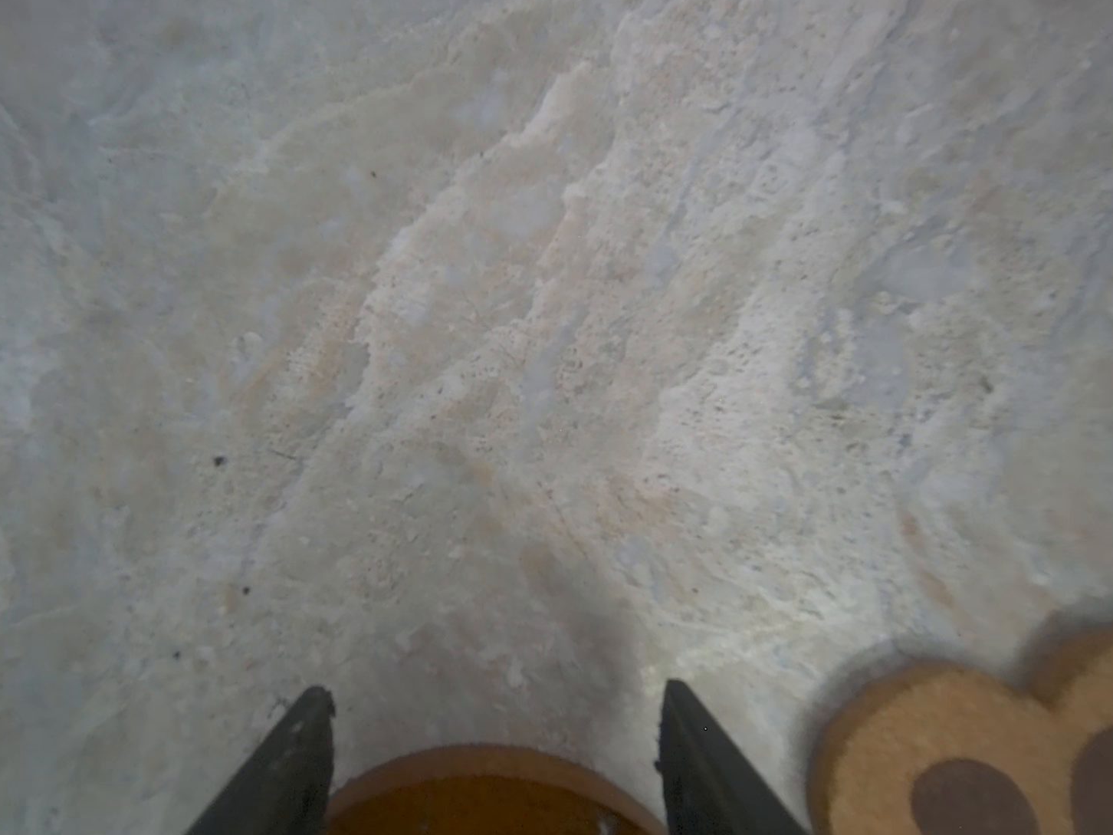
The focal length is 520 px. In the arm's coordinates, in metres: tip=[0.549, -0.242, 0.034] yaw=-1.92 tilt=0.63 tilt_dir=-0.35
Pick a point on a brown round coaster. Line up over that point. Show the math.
Brown round coaster: pixel (480, 809)
Where the gripper would land: (488, 690)
Gap right in the picture ≈ -0.002 m
Gap up in the picture ≈ -0.016 m
Picture right, in the arm's axes = (cos(yaw), sin(yaw)) = (cos(-1.92), sin(-1.92)) = (-0.342, -0.940)
Picture up, in the arm's axes = (-sin(yaw), cos(yaw)) = (0.940, -0.342)
Move = gap right × picture right + gap up × picture up = -0.002 × (-0.342, -0.940) + (-0.016) × (0.940, -0.342) = (-0.014, 0.007) m
New position = tip + move = (0.549, -0.242) + (-0.014, 0.007) = (0.535, -0.235) m
Distance to move = √((-0.014)² + 0.007²) = 0.016 m
Lined up already (within 0.02 m)? 0.016 < 0.02, so yes
